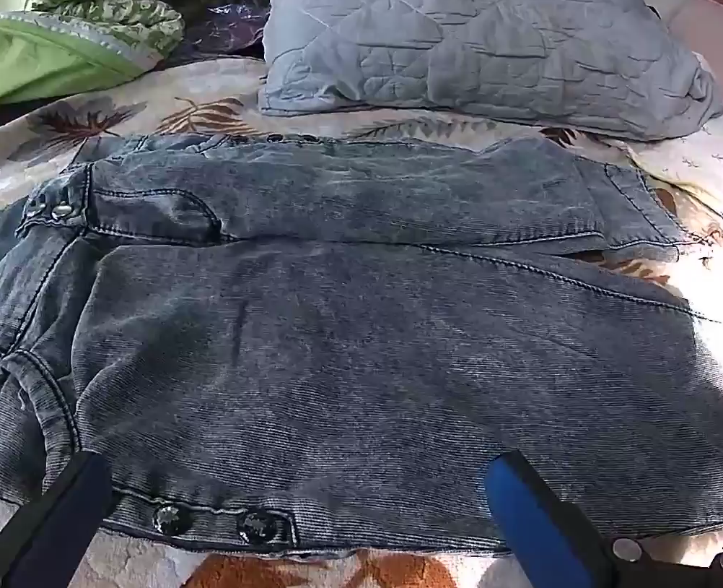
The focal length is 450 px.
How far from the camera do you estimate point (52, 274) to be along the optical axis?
0.204m

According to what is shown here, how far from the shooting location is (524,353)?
0.231m

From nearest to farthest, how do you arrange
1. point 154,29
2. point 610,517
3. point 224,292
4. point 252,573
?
point 252,573 < point 610,517 < point 224,292 < point 154,29

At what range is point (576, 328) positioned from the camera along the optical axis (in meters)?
0.252

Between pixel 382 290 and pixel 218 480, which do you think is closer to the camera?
pixel 218 480

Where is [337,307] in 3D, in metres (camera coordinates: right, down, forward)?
(-0.013, 0.007, 0.237)

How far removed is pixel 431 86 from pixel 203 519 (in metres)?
0.479

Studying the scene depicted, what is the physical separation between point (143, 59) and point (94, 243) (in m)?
0.370

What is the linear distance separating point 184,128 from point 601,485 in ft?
1.484

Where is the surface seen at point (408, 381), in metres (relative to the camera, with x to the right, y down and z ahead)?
(0.023, 0.041, 0.210)

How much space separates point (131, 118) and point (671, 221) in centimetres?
61.4

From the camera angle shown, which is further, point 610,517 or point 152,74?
point 152,74

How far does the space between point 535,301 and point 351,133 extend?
271mm

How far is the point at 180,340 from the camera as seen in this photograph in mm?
203

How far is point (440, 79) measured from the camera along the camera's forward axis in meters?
0.457

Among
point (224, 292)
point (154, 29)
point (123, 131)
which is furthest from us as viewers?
point (154, 29)

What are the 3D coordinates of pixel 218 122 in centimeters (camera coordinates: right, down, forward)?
(-14.7, -18.6, 43.1)

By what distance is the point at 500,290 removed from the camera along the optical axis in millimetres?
263

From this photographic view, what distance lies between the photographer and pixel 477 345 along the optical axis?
9.14 inches

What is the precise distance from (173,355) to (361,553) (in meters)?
0.125

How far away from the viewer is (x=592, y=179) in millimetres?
426

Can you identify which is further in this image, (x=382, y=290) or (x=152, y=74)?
(x=152, y=74)

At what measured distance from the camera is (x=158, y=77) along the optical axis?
0.494 meters
